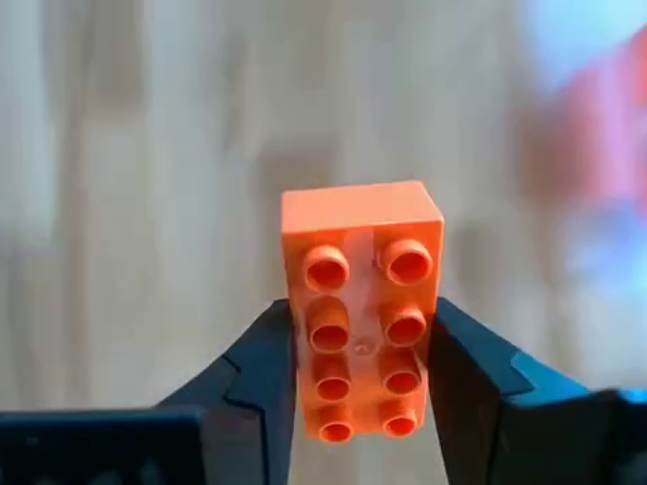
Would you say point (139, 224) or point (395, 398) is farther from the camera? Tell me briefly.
Comparing point (395, 398) and point (139, 224), the more distant object is point (139, 224).
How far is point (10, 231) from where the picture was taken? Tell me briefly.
Point (10, 231) has a depth from the camera of 179mm.
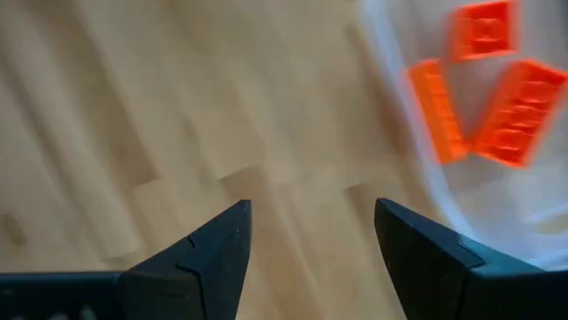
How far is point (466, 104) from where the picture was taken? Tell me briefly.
Point (466, 104) has a depth from the camera of 211mm.
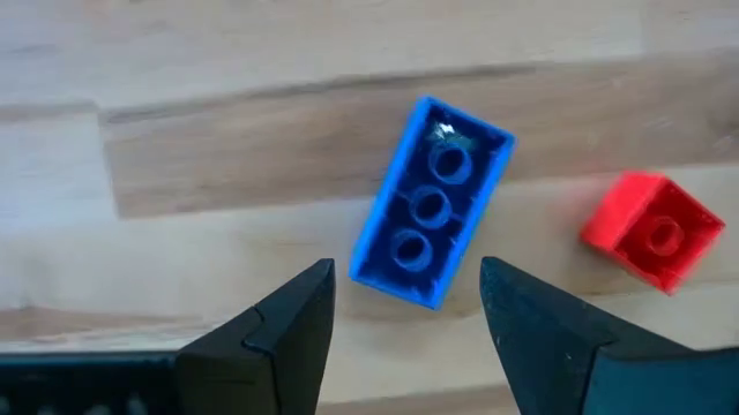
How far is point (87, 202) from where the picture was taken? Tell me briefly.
Point (87, 202) has a depth from the camera of 139mm.
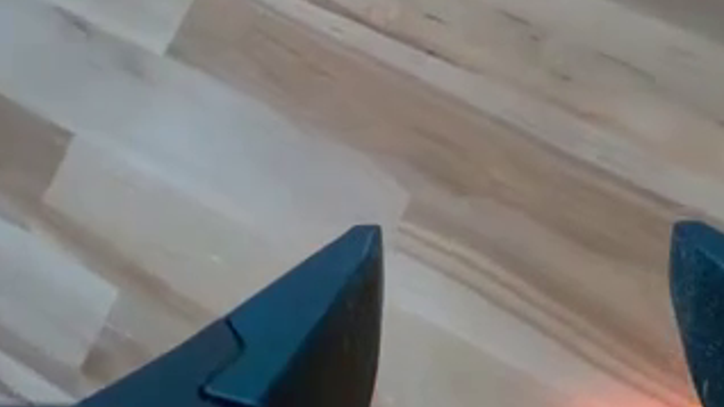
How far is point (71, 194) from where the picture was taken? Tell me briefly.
Point (71, 194) has a depth from the camera of 315mm.
